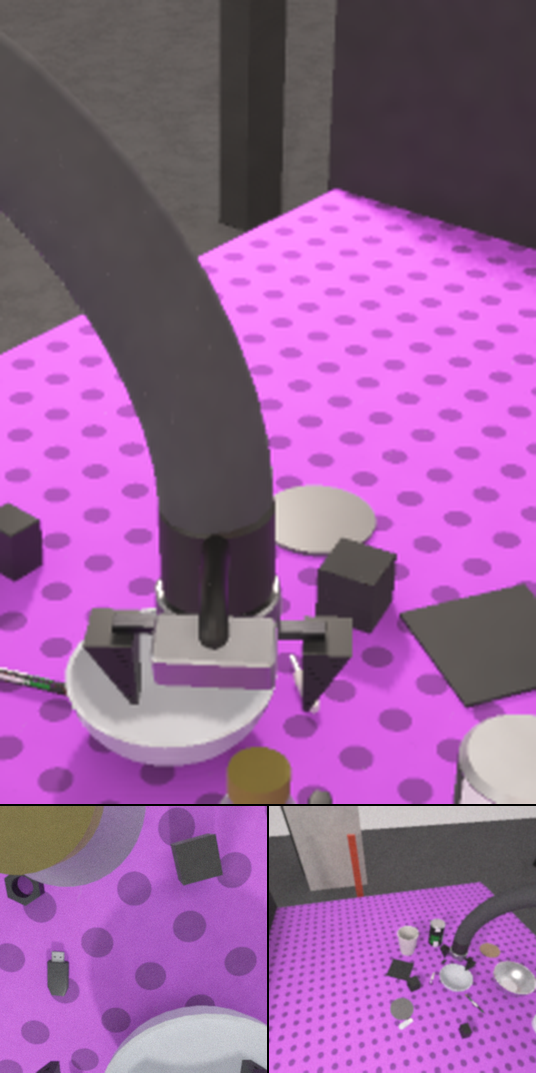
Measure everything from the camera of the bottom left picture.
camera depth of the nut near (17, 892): 17.9 cm
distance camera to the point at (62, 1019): 21.5 cm
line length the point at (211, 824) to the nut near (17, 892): 11.8 cm
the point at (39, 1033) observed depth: 21.9 cm
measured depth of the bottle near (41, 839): 5.1 cm
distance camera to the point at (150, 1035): 21.0 cm
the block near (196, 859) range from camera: 15.7 cm
